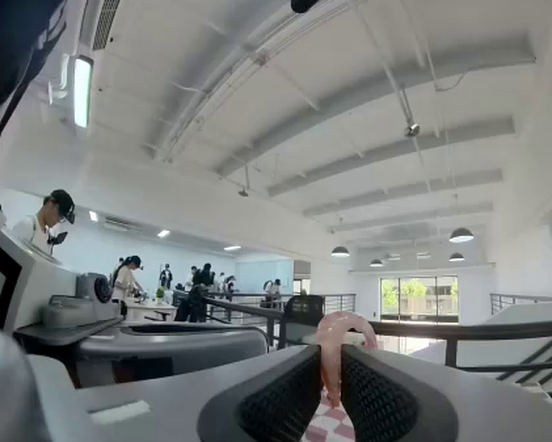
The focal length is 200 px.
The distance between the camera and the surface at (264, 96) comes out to 2.55 m.
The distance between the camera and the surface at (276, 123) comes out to 3.01 m.
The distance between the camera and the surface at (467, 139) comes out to 2.10 m.
